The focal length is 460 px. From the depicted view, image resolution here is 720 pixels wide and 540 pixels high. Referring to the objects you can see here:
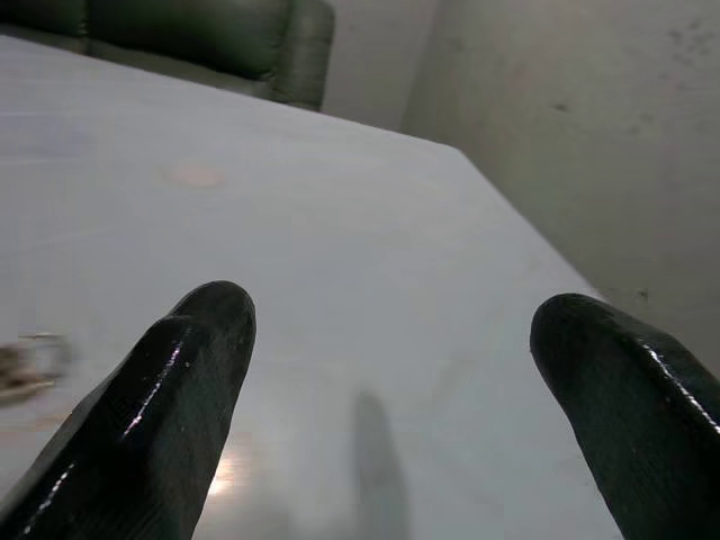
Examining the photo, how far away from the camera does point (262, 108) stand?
66.0cm

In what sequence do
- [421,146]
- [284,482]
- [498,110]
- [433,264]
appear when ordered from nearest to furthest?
1. [284,482]
2. [433,264]
3. [421,146]
4. [498,110]

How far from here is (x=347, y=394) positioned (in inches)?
8.44

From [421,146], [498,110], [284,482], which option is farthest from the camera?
[498,110]

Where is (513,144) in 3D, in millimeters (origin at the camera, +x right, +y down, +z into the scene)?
(317, -263, 962)

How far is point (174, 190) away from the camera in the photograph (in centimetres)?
35.1

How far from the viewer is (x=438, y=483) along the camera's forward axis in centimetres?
18.6

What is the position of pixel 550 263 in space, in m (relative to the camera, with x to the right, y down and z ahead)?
(0.180, -0.005, 0.438)

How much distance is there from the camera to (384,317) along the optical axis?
27.9 centimetres

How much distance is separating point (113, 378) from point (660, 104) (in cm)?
84.1

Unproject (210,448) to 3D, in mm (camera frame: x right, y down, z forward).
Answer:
(-26, 31, 77)

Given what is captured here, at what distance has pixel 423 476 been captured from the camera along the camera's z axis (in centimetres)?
18.7

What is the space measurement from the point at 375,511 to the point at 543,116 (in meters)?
0.890

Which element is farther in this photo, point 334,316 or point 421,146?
point 421,146

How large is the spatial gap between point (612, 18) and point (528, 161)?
0.274 meters

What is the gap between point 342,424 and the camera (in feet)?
0.652

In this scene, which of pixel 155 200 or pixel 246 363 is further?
pixel 155 200

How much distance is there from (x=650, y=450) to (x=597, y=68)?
90.7 centimetres

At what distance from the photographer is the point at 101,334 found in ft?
0.665

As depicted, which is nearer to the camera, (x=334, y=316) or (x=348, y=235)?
(x=334, y=316)

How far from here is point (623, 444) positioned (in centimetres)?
7.2

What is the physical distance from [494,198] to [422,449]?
0.453 m

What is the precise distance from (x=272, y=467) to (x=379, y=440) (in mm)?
48
